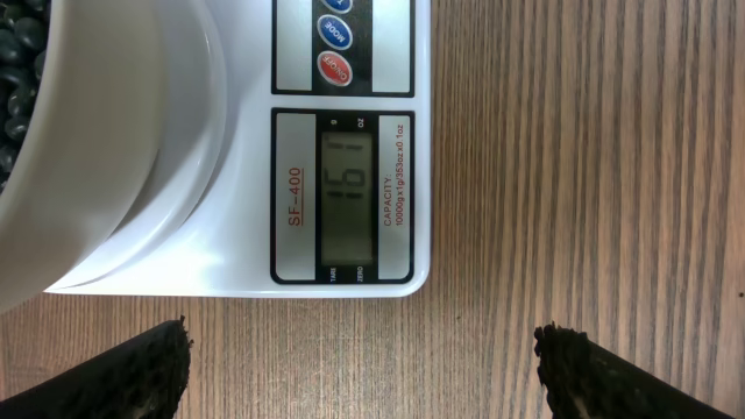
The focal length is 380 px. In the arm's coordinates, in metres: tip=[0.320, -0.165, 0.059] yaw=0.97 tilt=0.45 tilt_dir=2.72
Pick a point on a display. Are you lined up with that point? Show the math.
Display: at (347, 179)
Spot straight below the gripper: (383, 295)
Error right in the image: about -0.014 m
Error up in the image: about 0.045 m
Image right, in the arm's axes = (cos(yaw), sin(yaw)) = (cos(0.97), sin(0.97)) = (0.565, 0.825)
Image up, in the arm's axes = (-sin(yaw), cos(yaw)) = (-0.825, 0.565)
Move = error right * image right + error up * image up = -0.014 * (0.565, 0.825) + 0.045 * (-0.825, 0.565) = (-0.045, 0.014) m
New position = tip + move = (0.320, -0.165) + (-0.045, 0.014) = (0.275, -0.151) m
Length of the move = sqrt((-0.045)^2 + 0.014^2) = 0.047 m
Lined up (within 0.02 m)? 0.047 >= 0.02, so no
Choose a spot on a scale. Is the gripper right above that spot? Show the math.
Scale: at (281, 211)
Spot straight below the gripper: (383, 295)
Error right in the image: about -0.039 m
Error up in the image: about 0.033 m
Image right, in the arm's axes = (cos(yaw), sin(yaw)) = (cos(0.97), sin(0.97)) = (0.565, 0.825)
Image up, in the arm's axes = (-sin(yaw), cos(yaw)) = (-0.825, 0.565)
Move = error right * image right + error up * image up = -0.039 * (0.565, 0.825) + 0.033 * (-0.825, 0.565) = (-0.049, -0.014) m
New position = tip + move = (0.320, -0.165) + (-0.049, -0.014) = (0.271, -0.179) m
Length of the move = sqrt((-0.049)^2 + (-0.014)^2) = 0.051 m
Lined up (within 0.02 m)? 0.051 >= 0.02, so no
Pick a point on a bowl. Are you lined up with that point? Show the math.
Bowl: at (89, 150)
Spot straight below the gripper: (383, 295)
Error right in the image: about -0.058 m
Error up in the image: about 0.046 m
Image right, in the arm's axes = (cos(yaw), sin(yaw)) = (cos(0.97), sin(0.97)) = (0.565, 0.825)
Image up, in the arm's axes = (-sin(yaw), cos(yaw)) = (-0.825, 0.565)
Move = error right * image right + error up * image up = -0.058 * (0.565, 0.825) + 0.046 * (-0.825, 0.565) = (-0.071, -0.022) m
New position = tip + move = (0.320, -0.165) + (-0.071, -0.022) = (0.249, -0.187) m
Length of the move = sqrt((-0.071)^2 + (-0.022)^2) = 0.074 m
Lined up (within 0.02 m)? 0.074 >= 0.02, so no
